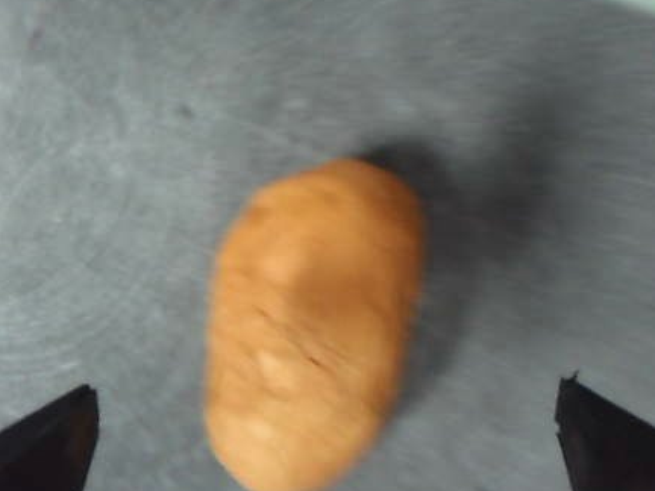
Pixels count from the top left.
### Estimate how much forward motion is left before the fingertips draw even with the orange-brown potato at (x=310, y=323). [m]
~0.041 meters.

